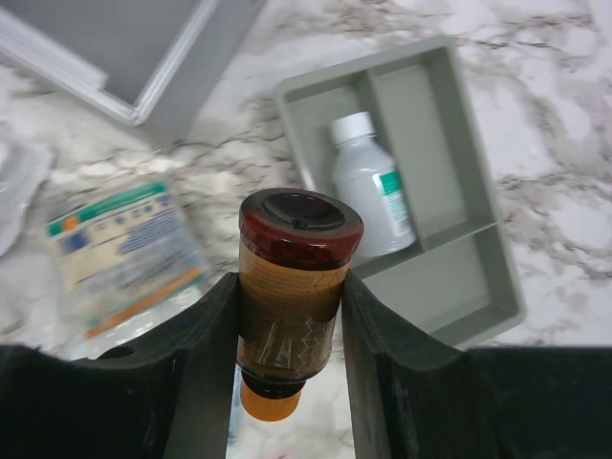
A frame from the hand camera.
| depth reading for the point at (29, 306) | 252 mm. |
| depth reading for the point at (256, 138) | 280 mm. |
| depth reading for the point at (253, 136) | 279 mm. |
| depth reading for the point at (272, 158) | 284 mm. |
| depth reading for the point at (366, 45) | 295 mm. |
